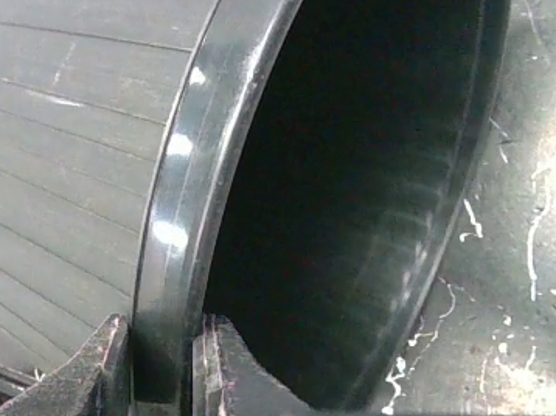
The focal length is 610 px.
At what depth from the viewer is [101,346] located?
0.365ft

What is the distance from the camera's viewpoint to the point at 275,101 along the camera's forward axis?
0.272m

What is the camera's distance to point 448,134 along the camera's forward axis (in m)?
0.256

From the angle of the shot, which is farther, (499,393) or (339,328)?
(499,393)

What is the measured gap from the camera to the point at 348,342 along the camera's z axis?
0.259 meters

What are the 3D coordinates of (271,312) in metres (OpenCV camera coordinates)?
(-0.003, 0.046, 0.264)

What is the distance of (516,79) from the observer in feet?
1.050

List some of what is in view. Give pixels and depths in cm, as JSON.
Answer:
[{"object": "large container", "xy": [11, 67], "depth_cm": 15.8}]

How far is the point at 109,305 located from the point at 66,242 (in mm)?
20

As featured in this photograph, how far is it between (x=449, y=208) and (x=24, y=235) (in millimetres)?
167

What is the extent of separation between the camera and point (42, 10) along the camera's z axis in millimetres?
156

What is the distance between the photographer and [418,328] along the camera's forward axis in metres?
0.331

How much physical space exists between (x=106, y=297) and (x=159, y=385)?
27 millimetres

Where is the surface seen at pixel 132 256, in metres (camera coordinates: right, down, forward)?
(-0.033, 0.011, 0.135)

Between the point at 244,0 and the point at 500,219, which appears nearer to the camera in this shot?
the point at 244,0

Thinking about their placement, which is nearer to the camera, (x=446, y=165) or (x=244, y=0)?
(x=244, y=0)

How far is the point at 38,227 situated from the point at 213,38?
69 mm

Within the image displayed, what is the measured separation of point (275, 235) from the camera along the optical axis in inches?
10.77
